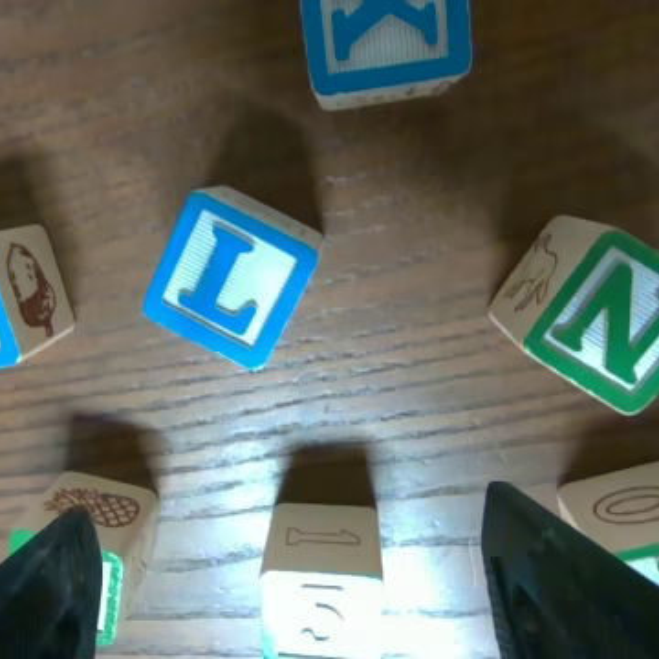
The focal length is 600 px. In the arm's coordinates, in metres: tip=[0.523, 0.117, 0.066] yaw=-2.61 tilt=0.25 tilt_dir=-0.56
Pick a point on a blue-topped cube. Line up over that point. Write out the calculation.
Blue-topped cube: pixel (235, 268)
Going straight down, the gripper lands at: (303, 402)
Offset right in the picture ≈ -0.013 m
Offset up in the picture ≈ 0.040 m
Picture right, in the arm's axes = (cos(yaw), sin(yaw)) = (cos(-2.61), sin(-2.61)) = (-0.862, -0.507)
Picture up, in the arm's axes = (-sin(yaw), cos(yaw)) = (0.507, -0.862)
Move = offset right * picture right + offset up * picture up = -0.013 * (-0.862, -0.507) + 0.040 * (0.507, -0.862) = (0.031, -0.028) m
Goal = tip + move = (0.523, 0.117) + (0.031, -0.028) = (0.554, 0.089) m
Distance to move = sqrt(0.031^2 + (-0.028)^2) = 0.042 m
Lined up before moving (within 0.02 m)? 0.042 >= 0.02, so no
